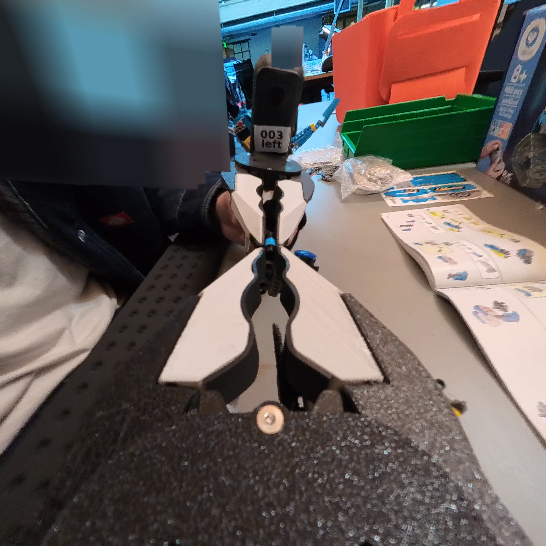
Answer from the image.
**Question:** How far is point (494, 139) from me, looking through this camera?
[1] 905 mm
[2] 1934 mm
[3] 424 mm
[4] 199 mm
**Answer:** [3] 424 mm

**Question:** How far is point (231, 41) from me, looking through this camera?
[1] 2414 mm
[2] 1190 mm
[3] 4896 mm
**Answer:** [3] 4896 mm

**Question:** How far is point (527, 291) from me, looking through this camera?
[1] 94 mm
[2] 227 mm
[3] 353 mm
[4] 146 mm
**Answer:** [2] 227 mm

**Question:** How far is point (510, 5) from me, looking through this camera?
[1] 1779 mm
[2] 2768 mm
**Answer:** [1] 1779 mm

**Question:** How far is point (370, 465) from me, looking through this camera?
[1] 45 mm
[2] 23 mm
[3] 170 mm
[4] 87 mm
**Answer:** [1] 45 mm

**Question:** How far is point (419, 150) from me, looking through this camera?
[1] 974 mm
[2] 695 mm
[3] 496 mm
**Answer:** [3] 496 mm

